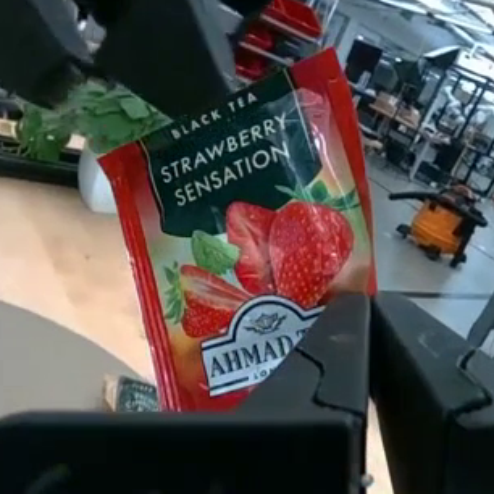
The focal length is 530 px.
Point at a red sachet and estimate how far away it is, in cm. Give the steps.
Position in the image: (239, 186)
Opposite edges: (133, 265), (368, 206)
Apparent size = √((368 − 133)² + (265 − 206)²) = 242 px
Physical size ≈ 5.7 cm
Depth = focal length × physical size / apparent size = 530 × 5.7 / 242 = 12.5 cm
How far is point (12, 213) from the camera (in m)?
0.467
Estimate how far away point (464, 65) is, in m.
5.209
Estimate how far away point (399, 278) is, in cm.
337.9
